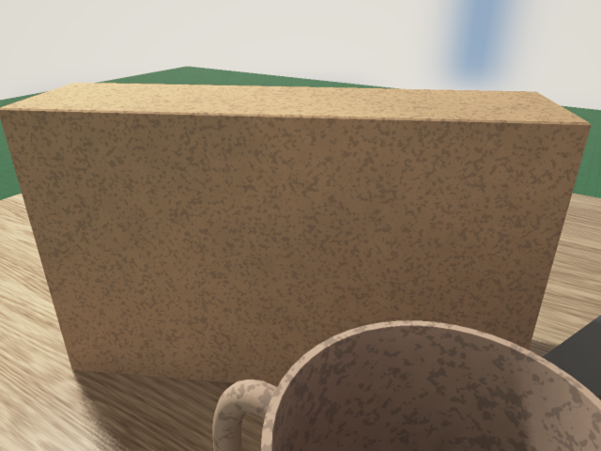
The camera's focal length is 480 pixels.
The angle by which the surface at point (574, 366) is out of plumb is 90 deg.
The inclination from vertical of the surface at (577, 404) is 0 deg.
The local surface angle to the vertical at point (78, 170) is 0 deg.
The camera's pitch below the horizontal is 27 deg.
